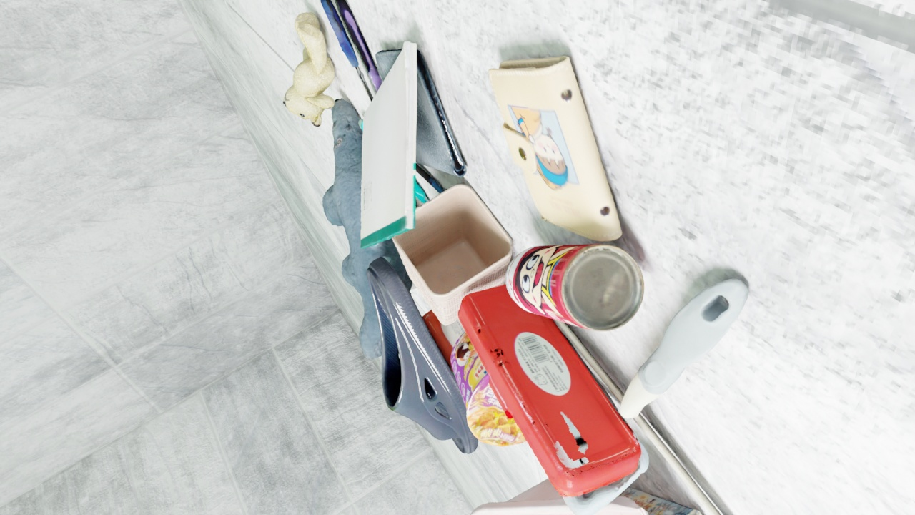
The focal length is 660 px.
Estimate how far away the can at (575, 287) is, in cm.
45.6
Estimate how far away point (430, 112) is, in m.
0.603
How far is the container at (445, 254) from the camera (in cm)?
64.8
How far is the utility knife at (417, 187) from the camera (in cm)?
80.2
